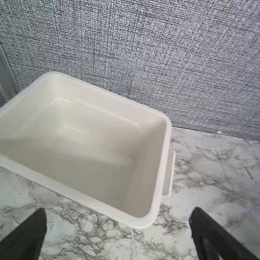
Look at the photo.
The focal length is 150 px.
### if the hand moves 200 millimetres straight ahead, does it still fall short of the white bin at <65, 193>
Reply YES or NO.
NO

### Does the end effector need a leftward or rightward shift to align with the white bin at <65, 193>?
Left

